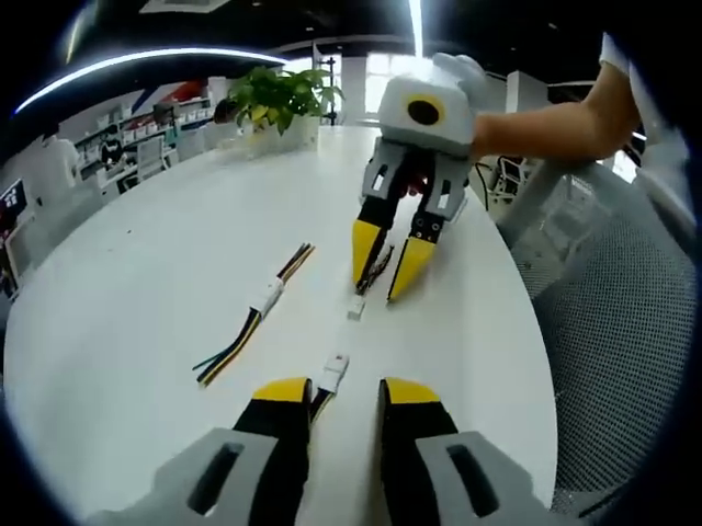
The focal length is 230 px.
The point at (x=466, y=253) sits 231 mm from the camera.
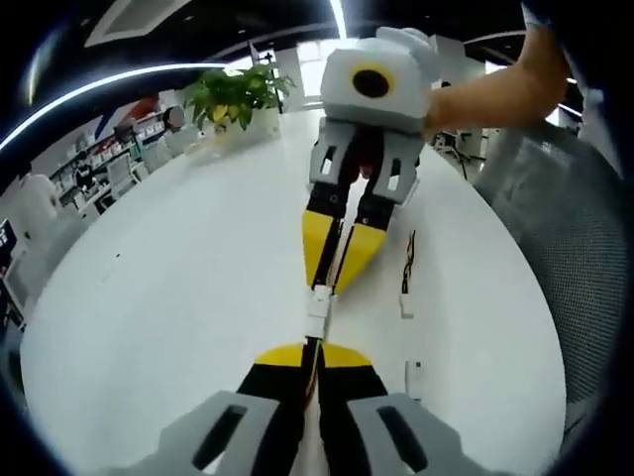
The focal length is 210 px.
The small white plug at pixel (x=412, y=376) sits 100 mm from the camera.
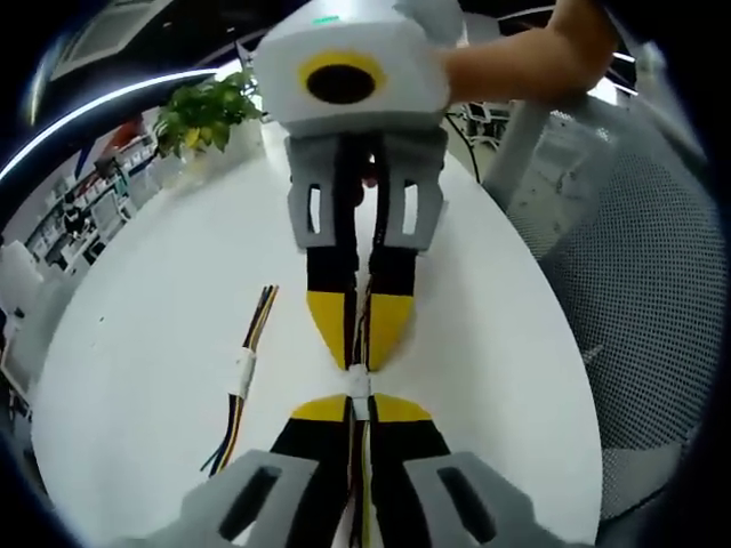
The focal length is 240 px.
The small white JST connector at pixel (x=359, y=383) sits 129 mm from the camera.
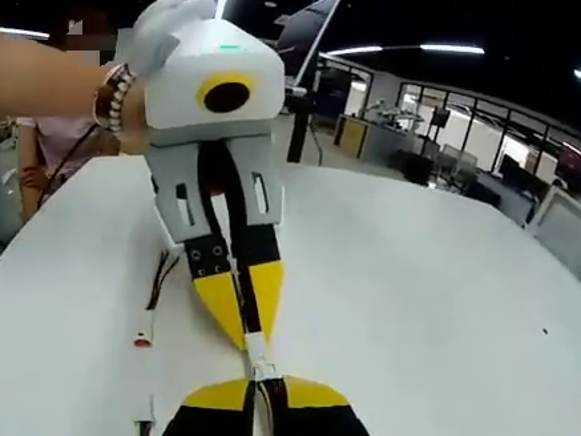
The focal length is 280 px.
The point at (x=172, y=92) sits 119 mm from the camera.
